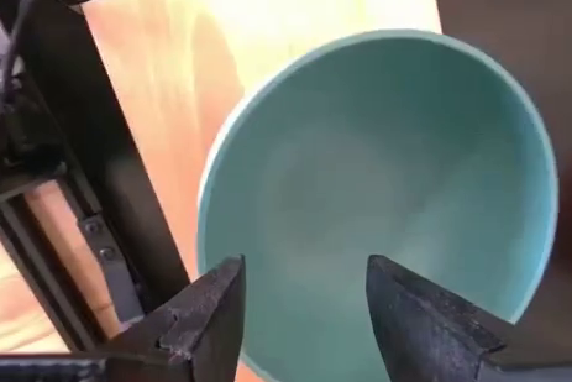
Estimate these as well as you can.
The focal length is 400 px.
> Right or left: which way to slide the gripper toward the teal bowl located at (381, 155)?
right
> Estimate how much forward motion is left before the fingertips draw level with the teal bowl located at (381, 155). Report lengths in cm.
12.9
